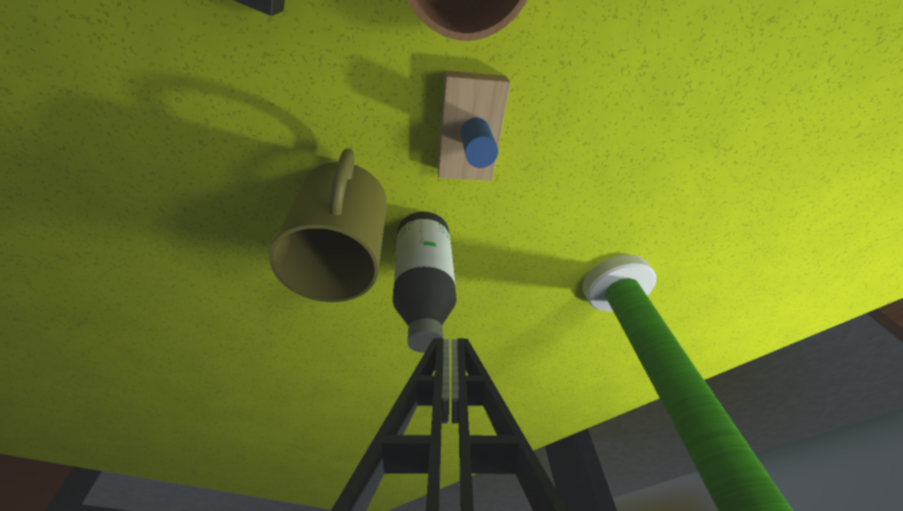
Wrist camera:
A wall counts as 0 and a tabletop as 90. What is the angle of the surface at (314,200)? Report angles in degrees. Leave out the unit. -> 0
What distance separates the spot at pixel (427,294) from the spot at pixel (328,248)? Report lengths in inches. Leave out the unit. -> 5.1
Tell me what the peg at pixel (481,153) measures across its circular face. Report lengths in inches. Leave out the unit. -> 1.0
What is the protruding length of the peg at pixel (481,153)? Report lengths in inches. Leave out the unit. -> 1.7
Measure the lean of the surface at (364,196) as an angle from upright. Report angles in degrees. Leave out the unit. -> 0
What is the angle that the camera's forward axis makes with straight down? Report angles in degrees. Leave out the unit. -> 41
